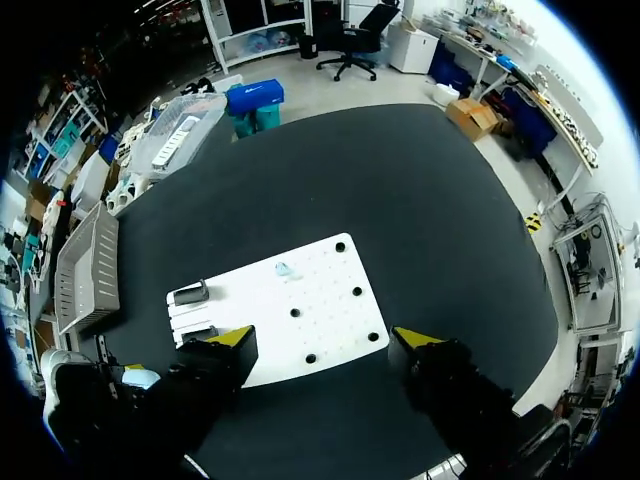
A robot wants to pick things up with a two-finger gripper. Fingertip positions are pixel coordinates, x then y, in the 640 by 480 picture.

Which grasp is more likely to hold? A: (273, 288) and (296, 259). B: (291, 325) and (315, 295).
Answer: A

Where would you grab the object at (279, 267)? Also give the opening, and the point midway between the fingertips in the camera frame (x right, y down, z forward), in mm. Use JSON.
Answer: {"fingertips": [[275, 283], [295, 263]], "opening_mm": 35, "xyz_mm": [-49, 28, 261]}

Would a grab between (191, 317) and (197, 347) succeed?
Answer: No

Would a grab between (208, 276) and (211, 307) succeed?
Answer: Yes

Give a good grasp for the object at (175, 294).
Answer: [[195, 281], [200, 310]]

